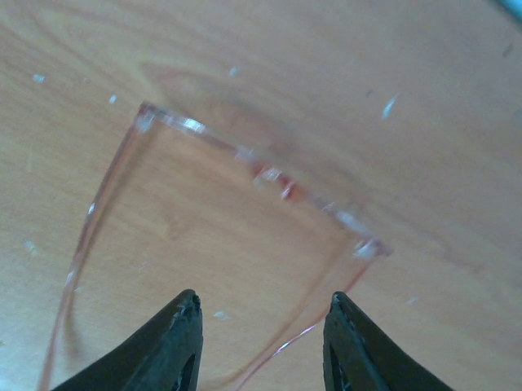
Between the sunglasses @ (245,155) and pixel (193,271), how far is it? Somewhere around 7.2 centimetres.
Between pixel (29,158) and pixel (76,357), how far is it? Somewhere around 10.3 centimetres.
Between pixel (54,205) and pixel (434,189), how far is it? Somewhere around 23.7 centimetres.
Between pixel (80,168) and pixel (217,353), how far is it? Somewhere around 12.5 centimetres.
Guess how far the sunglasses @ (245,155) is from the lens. 18.7 centimetres from the camera.
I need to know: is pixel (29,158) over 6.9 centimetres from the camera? yes
